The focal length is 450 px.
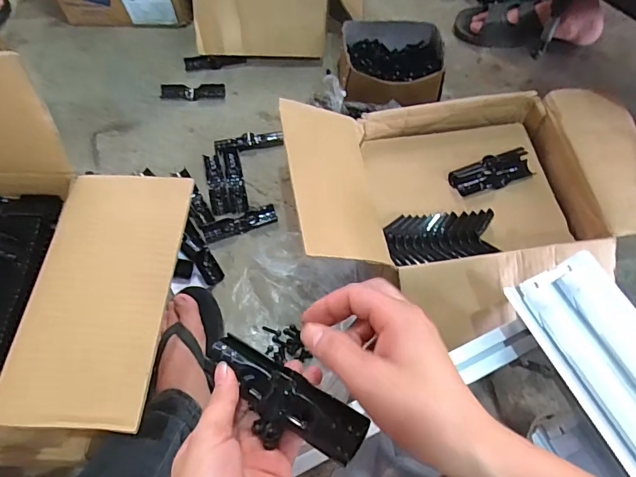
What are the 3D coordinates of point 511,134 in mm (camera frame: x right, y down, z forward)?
(342, -183, 788)

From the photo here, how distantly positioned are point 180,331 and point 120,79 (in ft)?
1.978

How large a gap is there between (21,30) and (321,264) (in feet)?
2.962

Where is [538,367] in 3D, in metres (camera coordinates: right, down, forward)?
(0.272, 0.160, 0.549)

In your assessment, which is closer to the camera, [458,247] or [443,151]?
[458,247]

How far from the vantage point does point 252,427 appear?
1.090 feet

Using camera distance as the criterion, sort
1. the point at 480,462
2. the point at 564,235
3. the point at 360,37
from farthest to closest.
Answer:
the point at 360,37
the point at 564,235
the point at 480,462

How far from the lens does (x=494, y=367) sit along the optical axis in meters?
0.537

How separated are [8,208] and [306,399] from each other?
468 mm

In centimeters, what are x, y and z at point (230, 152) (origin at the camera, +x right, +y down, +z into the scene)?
(-16.7, -16.3, 84.8)

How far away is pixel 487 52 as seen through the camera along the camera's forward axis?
1.012m

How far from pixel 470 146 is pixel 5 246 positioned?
0.703 meters

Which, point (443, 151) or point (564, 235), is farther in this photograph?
point (443, 151)

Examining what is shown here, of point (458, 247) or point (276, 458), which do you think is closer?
point (276, 458)

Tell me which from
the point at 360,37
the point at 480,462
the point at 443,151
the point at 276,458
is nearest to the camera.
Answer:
the point at 480,462

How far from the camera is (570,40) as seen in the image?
37.94 inches

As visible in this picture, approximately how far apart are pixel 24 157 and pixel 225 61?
0.463 meters

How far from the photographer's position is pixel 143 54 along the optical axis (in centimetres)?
97.8

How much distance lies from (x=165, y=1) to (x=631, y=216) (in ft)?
3.188

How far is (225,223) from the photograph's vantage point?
78.5 cm

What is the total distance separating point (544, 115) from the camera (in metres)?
0.753

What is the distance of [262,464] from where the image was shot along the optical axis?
1.020 ft

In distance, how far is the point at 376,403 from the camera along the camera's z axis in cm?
25.1
